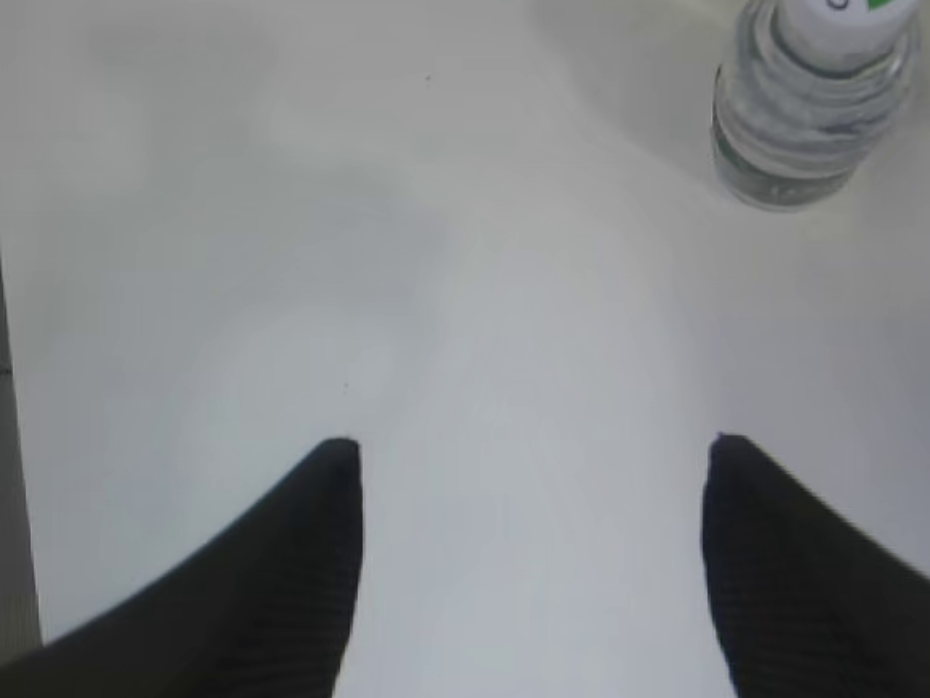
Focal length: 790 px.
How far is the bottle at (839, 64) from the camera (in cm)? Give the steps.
True span: about 5.0 cm
Endpoints: (733, 44), (910, 78)
Span in the image = sqrt((910 - 733)^2 + (78 - 44)^2) = 180 px
Depth = focal length * true span / span in the image = 790 * 5.0 / 180 = 21.9 cm
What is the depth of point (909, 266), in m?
0.339
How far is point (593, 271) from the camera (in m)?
0.371
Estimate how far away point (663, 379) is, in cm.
36.0
